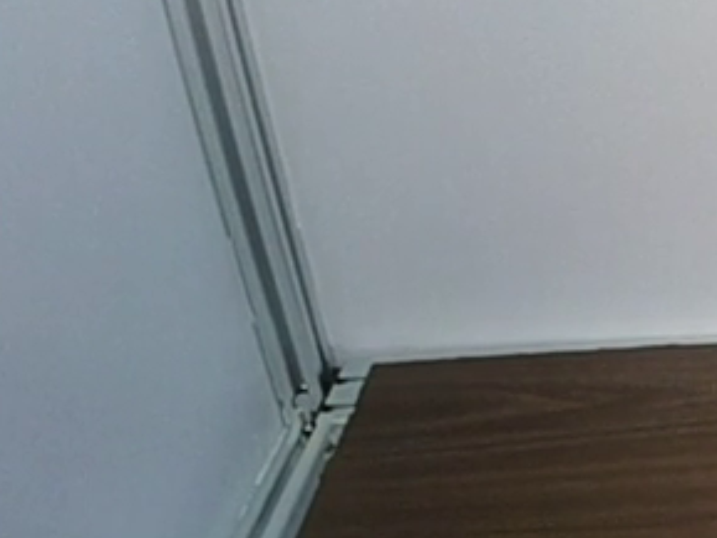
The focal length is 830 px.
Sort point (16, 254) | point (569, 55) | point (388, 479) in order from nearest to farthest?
point (16, 254) → point (388, 479) → point (569, 55)

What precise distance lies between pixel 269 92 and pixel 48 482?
0.846 feet

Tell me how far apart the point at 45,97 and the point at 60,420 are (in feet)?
0.421

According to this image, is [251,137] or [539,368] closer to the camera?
[539,368]

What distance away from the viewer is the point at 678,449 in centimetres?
34.4

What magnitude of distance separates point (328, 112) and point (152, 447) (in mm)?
207

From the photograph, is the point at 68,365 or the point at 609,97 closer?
the point at 68,365

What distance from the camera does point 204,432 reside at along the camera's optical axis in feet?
1.341

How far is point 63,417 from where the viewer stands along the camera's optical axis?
12.05 inches

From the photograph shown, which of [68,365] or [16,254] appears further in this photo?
[68,365]

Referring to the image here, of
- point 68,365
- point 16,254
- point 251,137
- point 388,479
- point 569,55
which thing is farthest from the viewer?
point 251,137

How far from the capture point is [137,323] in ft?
1.208

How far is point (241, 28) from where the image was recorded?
1.481ft

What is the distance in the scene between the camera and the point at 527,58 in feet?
1.381

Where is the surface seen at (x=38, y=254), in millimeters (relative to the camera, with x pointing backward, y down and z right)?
(-306, -9, -122)

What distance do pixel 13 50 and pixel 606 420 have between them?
30.6 cm

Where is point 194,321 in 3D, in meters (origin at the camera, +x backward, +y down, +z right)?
(-0.420, 0.025, -0.083)

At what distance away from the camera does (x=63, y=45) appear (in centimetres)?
33.5

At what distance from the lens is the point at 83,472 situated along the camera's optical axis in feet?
1.018

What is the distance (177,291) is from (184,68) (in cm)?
12.0

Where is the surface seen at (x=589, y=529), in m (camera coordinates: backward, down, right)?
(-0.311, 0.103, 0.092)

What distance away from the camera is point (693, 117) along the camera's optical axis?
40.8 centimetres

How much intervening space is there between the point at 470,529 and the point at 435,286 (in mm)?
184
